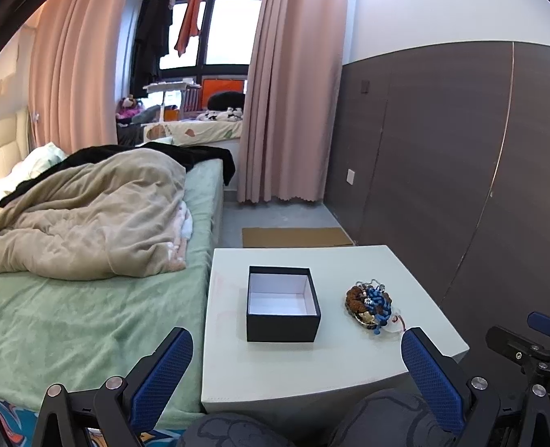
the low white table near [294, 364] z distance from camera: 30.5 cm
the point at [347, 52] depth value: 156.7 cm
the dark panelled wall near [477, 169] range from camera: 61.2 cm
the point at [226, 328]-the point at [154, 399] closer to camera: the point at [154, 399]
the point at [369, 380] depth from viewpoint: 27.3 cm
